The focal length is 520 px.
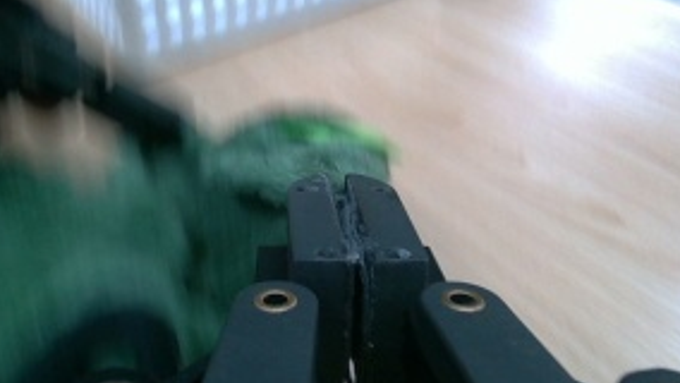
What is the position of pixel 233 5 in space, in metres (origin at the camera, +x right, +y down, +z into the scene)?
(-0.066, -0.114, 0.315)

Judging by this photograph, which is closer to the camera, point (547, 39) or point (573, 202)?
point (573, 202)

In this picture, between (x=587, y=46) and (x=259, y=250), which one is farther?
(x=587, y=46)

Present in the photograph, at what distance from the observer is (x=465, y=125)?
0.282 m

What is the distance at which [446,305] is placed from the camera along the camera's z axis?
7.2 cm

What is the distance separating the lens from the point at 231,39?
12.90 inches

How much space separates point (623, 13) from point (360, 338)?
0.401 meters

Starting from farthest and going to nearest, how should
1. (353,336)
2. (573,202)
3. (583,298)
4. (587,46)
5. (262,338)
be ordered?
(587,46) → (573,202) → (583,298) → (353,336) → (262,338)

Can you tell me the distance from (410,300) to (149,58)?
0.268 m

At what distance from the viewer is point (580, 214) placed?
0.779 ft

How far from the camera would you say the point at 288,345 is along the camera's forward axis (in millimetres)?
62

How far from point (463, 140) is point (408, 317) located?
20.6cm

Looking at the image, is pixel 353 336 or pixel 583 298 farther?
pixel 583 298

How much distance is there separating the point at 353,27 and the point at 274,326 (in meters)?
0.324

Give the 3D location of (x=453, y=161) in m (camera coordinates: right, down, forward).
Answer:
(0.055, -0.015, 0.261)

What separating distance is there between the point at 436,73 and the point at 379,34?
0.058m

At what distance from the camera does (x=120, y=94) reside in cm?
19.4

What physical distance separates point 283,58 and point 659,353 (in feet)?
0.805

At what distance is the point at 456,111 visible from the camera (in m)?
0.292

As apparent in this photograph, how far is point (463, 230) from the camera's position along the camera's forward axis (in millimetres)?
226

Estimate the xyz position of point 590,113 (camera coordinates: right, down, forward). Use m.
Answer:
(0.136, -0.042, 0.295)

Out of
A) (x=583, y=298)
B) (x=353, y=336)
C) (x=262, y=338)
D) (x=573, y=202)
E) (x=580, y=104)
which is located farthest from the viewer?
(x=580, y=104)

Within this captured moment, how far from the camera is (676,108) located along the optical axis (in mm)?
302
